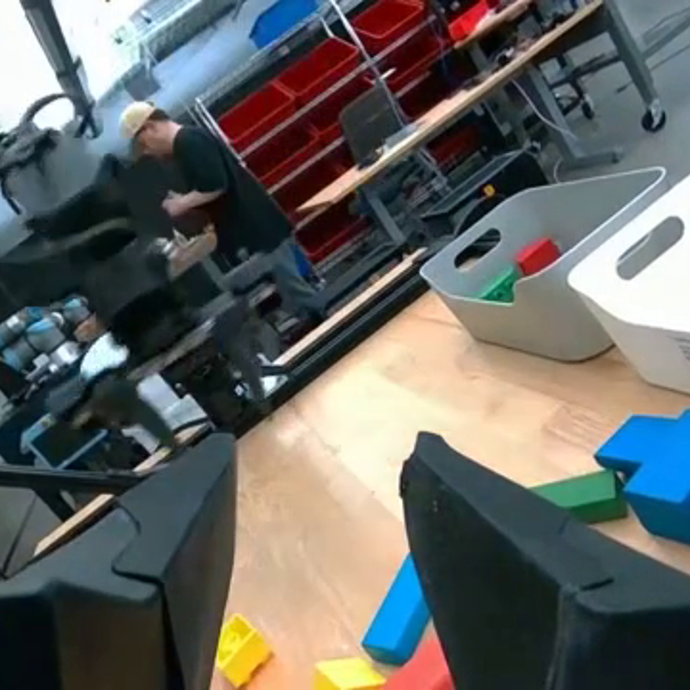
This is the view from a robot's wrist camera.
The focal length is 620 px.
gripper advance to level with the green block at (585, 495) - 0.19 m
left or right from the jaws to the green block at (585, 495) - Right
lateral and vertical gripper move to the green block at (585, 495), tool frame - Right: 0.16 m, then down: 0.13 m
